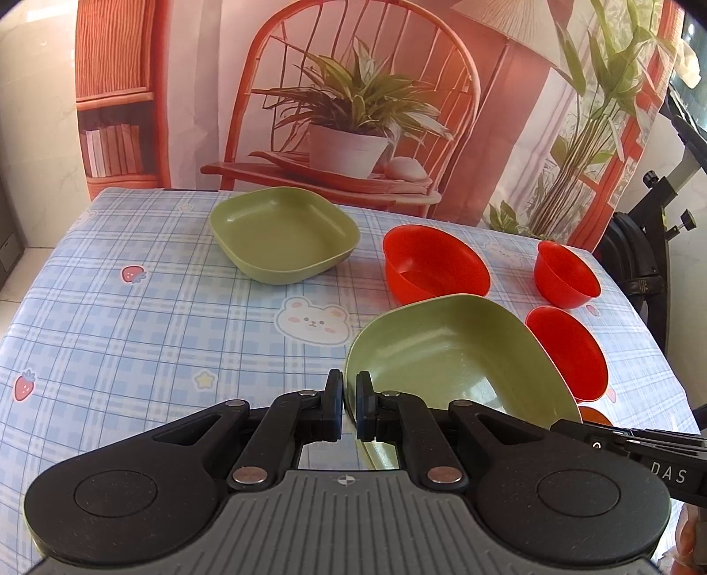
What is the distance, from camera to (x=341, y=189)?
1.910ft

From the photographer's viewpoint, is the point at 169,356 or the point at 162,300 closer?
the point at 169,356

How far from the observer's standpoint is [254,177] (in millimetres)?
556

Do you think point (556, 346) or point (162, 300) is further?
point (556, 346)

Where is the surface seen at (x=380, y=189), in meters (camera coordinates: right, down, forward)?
(0.063, -0.203, 0.594)

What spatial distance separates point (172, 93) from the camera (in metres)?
0.41

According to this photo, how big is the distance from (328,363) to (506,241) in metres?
0.38

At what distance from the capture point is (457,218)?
67.5cm

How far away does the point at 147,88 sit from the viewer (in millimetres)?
385

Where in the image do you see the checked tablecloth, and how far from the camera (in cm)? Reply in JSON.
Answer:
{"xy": [155, 310], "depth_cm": 25.8}

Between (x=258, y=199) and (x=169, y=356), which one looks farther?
(x=258, y=199)

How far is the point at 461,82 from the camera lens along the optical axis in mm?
447

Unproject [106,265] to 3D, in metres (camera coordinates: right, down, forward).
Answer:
(-0.252, -0.035, 0.279)

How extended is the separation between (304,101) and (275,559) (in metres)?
0.55

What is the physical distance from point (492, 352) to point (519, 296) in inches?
9.74

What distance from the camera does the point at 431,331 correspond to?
18.2 centimetres

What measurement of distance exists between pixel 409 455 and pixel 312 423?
0.04 m

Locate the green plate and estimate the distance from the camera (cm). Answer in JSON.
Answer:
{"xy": [460, 358], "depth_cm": 17.9}

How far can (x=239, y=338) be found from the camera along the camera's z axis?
0.26 metres
